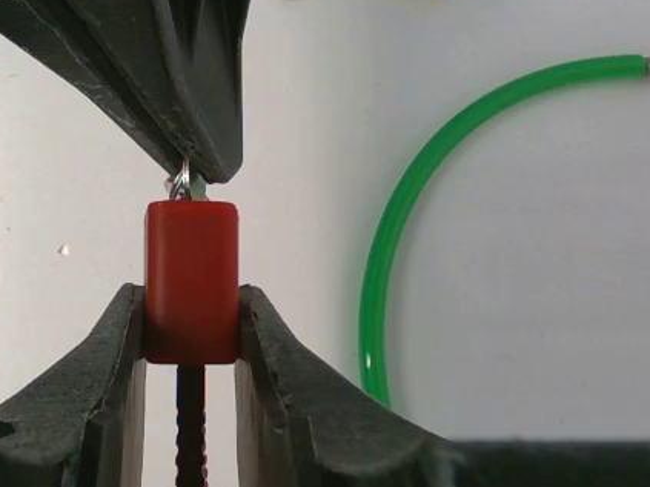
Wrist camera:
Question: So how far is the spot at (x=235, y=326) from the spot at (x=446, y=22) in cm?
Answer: I'd say 30.4 cm.

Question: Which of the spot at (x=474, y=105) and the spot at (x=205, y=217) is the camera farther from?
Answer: The spot at (x=474, y=105) lies farther out.

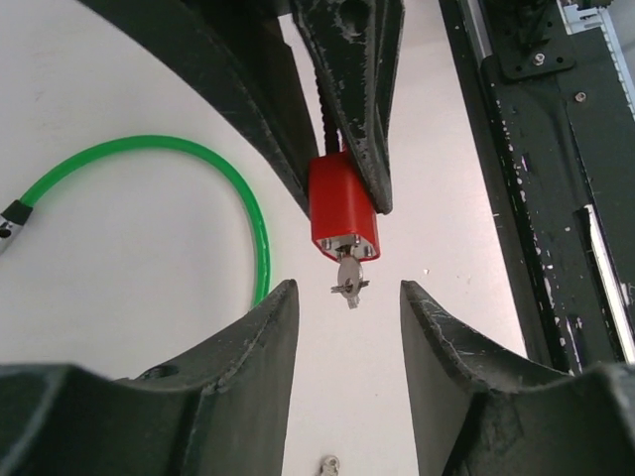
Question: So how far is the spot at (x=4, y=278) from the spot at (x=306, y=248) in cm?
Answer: I'd say 30.7 cm.

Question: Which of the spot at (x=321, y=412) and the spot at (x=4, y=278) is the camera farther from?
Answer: The spot at (x=4, y=278) lies farther out.

